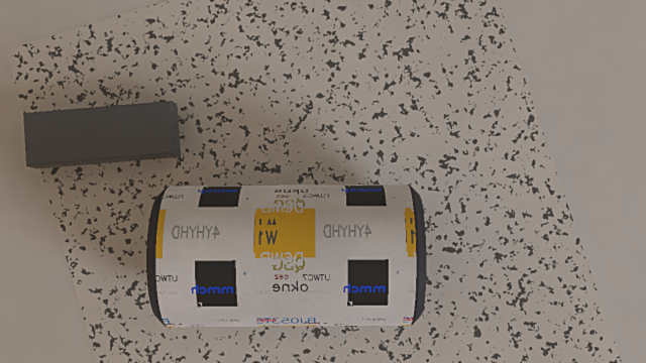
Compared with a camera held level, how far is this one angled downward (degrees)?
86
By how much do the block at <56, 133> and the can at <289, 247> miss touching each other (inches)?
0.8
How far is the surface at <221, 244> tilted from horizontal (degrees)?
10
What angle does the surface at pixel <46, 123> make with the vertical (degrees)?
90
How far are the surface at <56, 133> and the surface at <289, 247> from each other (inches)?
5.5
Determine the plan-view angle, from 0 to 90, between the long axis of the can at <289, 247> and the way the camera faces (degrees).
89
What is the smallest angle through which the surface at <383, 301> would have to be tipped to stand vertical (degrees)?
52
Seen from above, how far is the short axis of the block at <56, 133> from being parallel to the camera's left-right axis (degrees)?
85
